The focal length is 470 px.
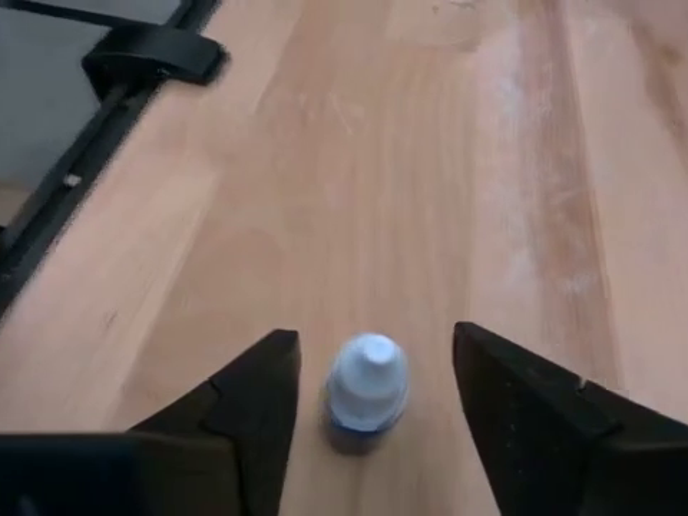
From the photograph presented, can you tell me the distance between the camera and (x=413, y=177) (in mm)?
181

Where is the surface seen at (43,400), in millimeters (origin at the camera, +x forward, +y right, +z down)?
(123, -81, 39)

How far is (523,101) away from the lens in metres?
0.212

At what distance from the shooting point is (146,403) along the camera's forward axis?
0.409 ft

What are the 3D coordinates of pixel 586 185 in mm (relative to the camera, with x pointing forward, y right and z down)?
(185, 96, -29)

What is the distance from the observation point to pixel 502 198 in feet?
0.582

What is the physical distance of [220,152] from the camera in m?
0.180

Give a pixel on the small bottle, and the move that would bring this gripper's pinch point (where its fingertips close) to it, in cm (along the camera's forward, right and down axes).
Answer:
(367,386), offset (-2.2, -0.4, 0.5)

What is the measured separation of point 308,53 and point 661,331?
7.27 inches

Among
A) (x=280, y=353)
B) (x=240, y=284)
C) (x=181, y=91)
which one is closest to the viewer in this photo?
(x=280, y=353)

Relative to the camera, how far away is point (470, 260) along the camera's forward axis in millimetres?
160

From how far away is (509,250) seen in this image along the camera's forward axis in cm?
16.4

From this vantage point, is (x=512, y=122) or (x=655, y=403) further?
(x=512, y=122)

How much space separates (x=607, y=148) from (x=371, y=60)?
11.1 centimetres

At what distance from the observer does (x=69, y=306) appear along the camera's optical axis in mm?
139

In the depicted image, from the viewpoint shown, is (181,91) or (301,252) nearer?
(301,252)

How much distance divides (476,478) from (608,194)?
0.124 meters

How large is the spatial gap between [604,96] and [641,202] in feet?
0.217
